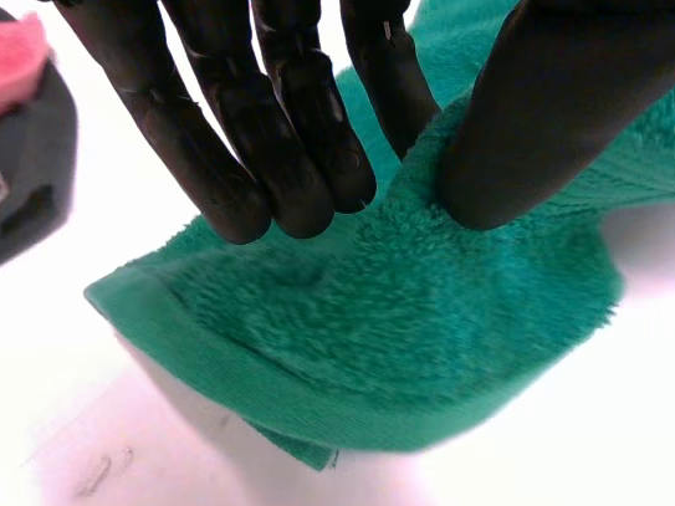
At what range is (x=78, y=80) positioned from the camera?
0.361 meters

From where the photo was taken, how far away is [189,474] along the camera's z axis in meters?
0.196

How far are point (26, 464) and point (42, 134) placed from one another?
0.658ft

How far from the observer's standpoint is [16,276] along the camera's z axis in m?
0.263

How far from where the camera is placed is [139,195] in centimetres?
28.5

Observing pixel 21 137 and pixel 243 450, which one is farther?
pixel 21 137

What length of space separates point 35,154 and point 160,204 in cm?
9.1

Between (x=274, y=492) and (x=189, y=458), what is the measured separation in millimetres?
38

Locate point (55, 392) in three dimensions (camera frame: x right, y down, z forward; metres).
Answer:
(-0.127, 0.063, 0.224)

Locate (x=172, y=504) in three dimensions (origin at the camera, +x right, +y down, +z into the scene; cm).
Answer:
(-6.4, 9.7, 19.1)

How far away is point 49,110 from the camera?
332mm

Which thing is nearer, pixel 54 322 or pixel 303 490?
pixel 303 490

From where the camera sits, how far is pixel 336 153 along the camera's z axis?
13.0 cm

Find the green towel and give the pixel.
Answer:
[381, 338]

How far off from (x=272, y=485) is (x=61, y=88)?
315mm

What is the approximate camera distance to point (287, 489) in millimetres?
189

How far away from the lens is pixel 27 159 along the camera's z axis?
29.9cm

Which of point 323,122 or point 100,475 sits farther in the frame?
point 100,475
